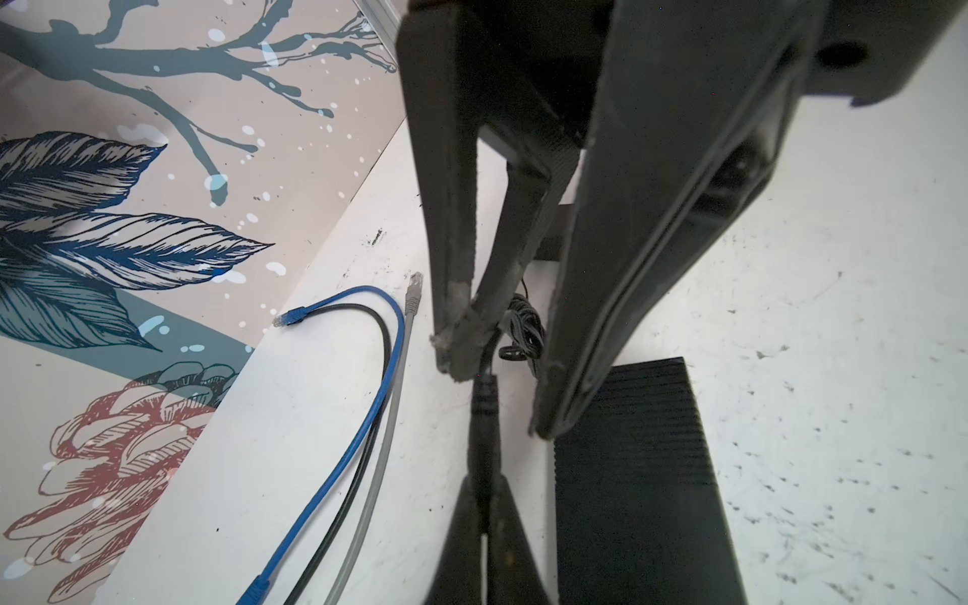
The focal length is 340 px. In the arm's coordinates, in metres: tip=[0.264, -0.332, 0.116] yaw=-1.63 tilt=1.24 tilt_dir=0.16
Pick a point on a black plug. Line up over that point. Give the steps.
Black plug: at (483, 414)
Going straight down, the gripper lands at: (576, 532)
Offset right in the picture ≈ 0.014 m (as if seen from straight overhead; perspective puts the point's pixel left of the landing spot)
Offset up in the picture ≈ 0.010 m
Picture right, in the arm's axes = (cos(yaw), sin(yaw)) = (cos(-1.63), sin(-1.63)) = (-0.059, -0.998)
Picture up, in the arm's axes = (-sin(yaw), cos(yaw)) = (0.998, -0.059)
Move = offset right · picture right + offset up · picture up = 0.014 · (-0.059, -0.998) + 0.010 · (0.998, -0.059) = (0.009, -0.015) m
Target = tip + move = (0.264, -0.332) + (0.009, -0.015) = (0.273, -0.347) m
Distance to move = √(0.009² + (-0.015)²) = 0.017 m
Already lined up (within 0.02 m)? 0.017 < 0.02, so yes
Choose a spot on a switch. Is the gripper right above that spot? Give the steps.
Switch: at (633, 471)
Going straight down, the gripper lands at: (576, 532)
Offset right in the picture ≈ 0.030 m
Offset up in the picture ≈ 0.018 m
Picture right, in the arm's axes = (cos(yaw), sin(yaw)) = (cos(-1.63), sin(-1.63)) = (-0.059, -0.998)
Picture up, in the arm's axes = (-sin(yaw), cos(yaw)) = (0.998, -0.059)
Move = offset right · picture right + offset up · picture up = 0.030 · (-0.059, -0.998) + 0.018 · (0.998, -0.059) = (0.016, -0.031) m
Target = tip + move = (0.264, -0.332) + (0.016, -0.031) = (0.280, -0.363) m
Distance to move = √(0.016² + (-0.031)²) = 0.035 m
Lined up (within 0.02 m)? 0.035 ≥ 0.02, so no
